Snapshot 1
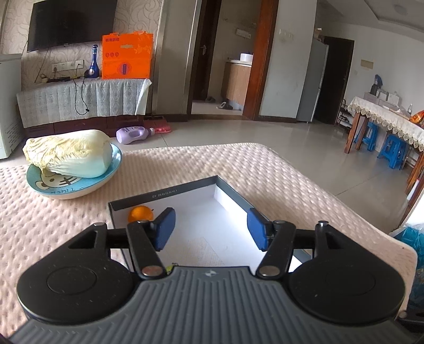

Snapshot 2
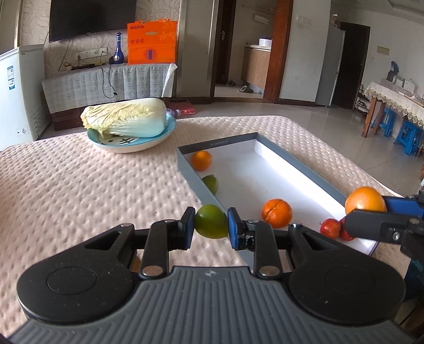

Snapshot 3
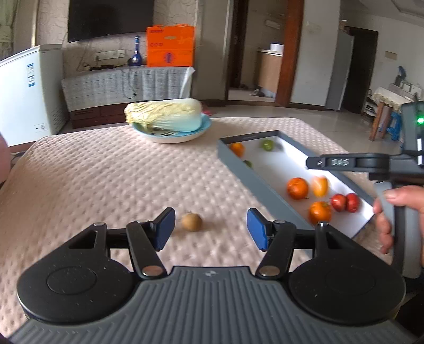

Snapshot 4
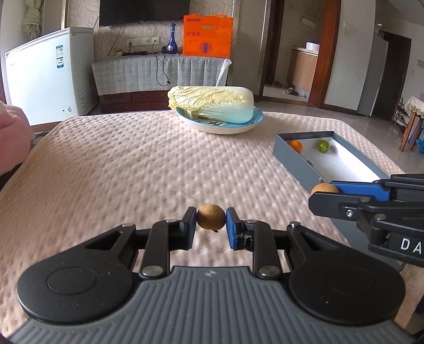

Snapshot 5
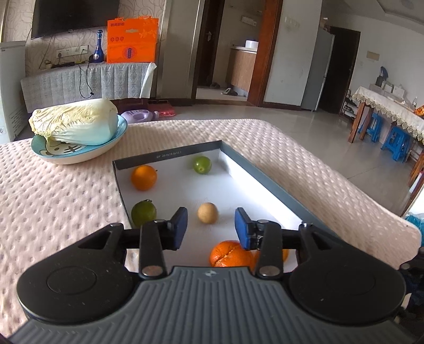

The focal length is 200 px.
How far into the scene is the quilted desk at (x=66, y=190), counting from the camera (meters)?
0.22 m
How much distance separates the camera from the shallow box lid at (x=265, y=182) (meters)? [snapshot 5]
0.25 m
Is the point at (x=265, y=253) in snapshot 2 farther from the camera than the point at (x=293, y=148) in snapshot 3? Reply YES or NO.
NO
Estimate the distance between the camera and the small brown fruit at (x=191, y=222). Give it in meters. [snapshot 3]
0.25 m
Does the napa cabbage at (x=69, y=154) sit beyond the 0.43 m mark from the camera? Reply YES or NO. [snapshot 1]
NO
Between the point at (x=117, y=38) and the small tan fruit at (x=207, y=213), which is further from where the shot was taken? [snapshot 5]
The point at (x=117, y=38)
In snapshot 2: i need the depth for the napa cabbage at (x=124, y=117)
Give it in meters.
0.36 m
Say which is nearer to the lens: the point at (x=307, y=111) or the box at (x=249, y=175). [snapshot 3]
The box at (x=249, y=175)
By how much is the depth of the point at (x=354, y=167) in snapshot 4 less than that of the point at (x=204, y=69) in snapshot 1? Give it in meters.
2.76 m
